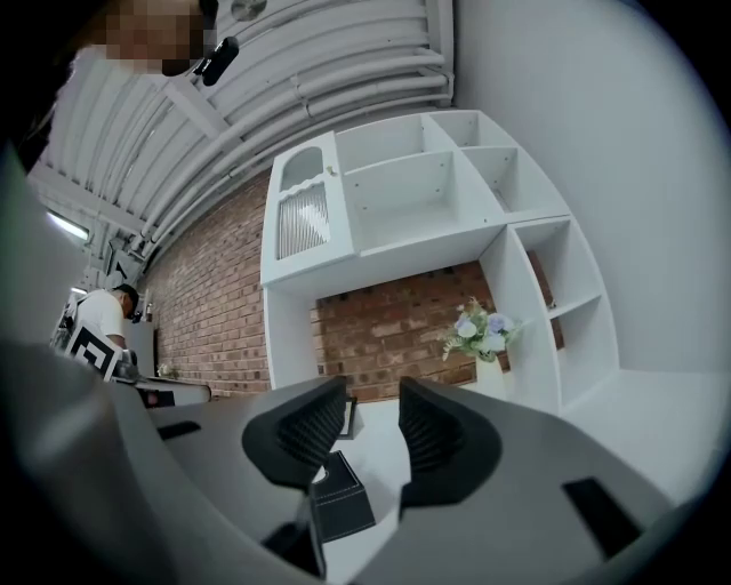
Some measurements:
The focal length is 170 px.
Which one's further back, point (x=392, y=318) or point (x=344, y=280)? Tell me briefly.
From the camera's viewpoint, the farther of point (x=392, y=318) and point (x=344, y=280) is point (x=392, y=318).

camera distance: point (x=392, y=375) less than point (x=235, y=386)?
yes

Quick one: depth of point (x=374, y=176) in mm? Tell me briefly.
In camera coordinates, point (x=374, y=176) has a depth of 520 millimetres.

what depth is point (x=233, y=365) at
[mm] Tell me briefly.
The distance from the camera to point (x=233, y=365) is 772 millimetres.

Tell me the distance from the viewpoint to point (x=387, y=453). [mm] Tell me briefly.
Point (x=387, y=453) has a depth from the camera of 431 millimetres.

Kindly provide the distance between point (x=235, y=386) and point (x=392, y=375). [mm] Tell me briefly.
The actual distance between point (x=235, y=386) and point (x=392, y=375) is close to 863 millimetres.

